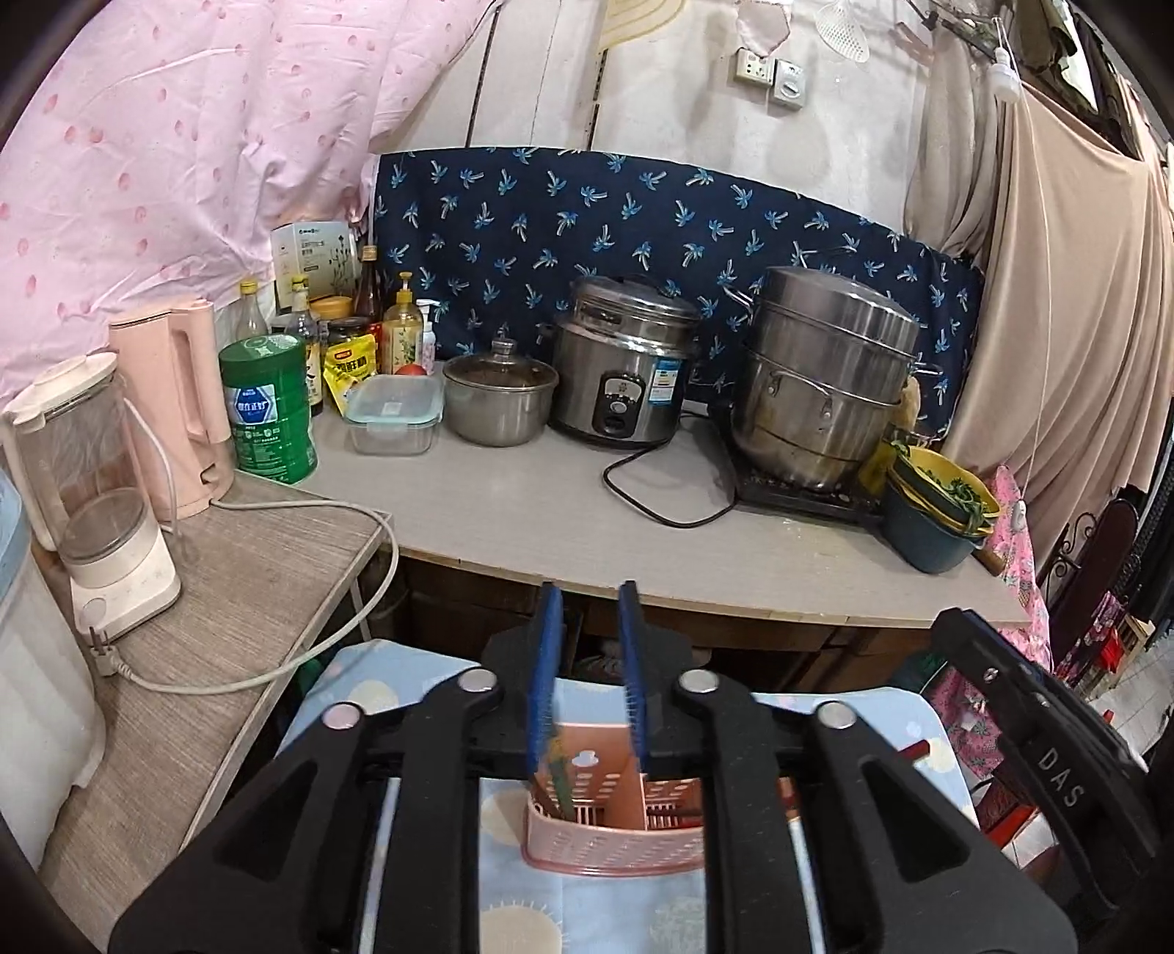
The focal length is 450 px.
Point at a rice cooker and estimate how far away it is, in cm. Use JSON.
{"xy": [621, 362], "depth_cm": 67.6}
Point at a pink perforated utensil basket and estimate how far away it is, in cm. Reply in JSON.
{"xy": [621, 813], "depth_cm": 23.4}
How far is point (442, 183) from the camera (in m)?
0.796
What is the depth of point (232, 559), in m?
0.352
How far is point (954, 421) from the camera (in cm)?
79.6
